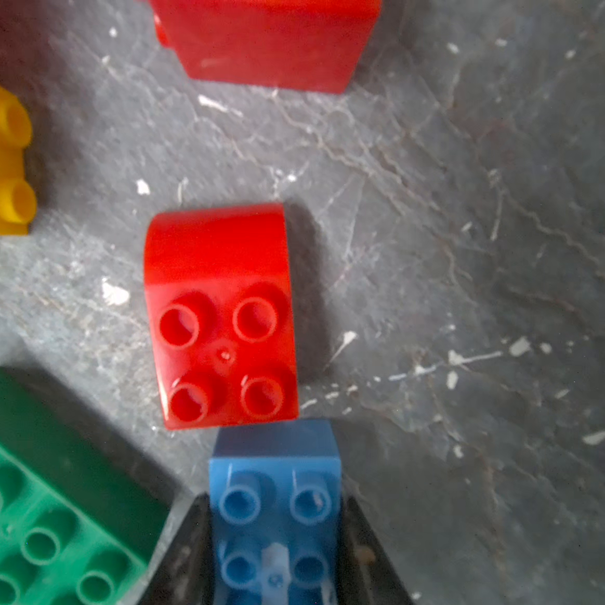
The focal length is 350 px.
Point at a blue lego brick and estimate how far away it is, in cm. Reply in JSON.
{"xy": [276, 462], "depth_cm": 8.1}
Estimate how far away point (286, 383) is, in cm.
7.9
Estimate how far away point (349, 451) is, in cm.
10.3
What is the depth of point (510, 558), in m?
0.110
